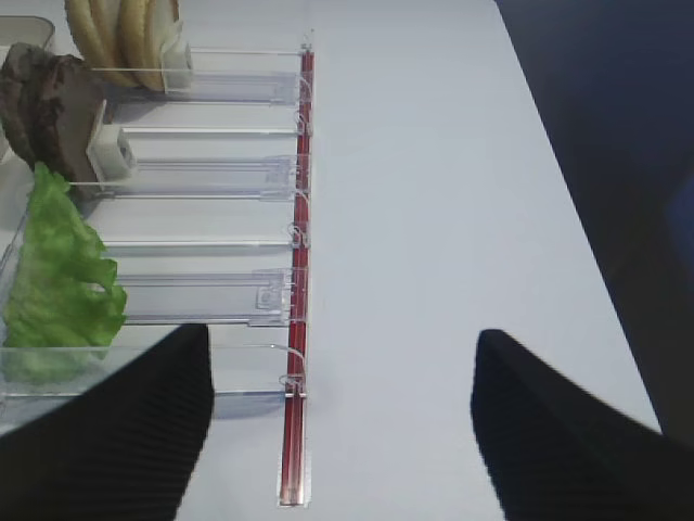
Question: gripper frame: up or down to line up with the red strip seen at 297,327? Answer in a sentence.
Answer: In the tool frame, the vertical direction toward the red strip seen at 297,327 is down.

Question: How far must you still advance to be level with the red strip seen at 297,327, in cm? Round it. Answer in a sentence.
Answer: Ignoring sideways offset, the red strip seen at 297,327 is ahead of the fingertips along the approach axis by 13 cm.

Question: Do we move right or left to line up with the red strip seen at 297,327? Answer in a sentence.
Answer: With the gripper as reference, the red strip seen at 297,327 sits to the left.

